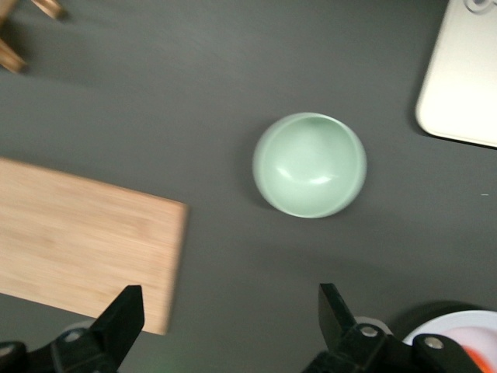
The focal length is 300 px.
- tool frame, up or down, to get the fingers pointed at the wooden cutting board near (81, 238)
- down
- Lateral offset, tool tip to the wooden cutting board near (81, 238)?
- 26.4 cm to the left
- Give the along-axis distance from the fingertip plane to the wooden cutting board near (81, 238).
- 31.7 cm
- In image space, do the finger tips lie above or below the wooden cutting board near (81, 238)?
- below
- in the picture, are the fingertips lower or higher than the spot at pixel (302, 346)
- higher
